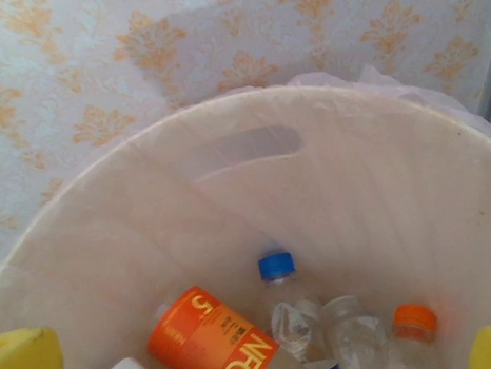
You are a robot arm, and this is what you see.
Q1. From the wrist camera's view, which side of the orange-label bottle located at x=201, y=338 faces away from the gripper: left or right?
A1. left

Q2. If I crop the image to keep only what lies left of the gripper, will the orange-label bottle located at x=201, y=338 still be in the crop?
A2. yes

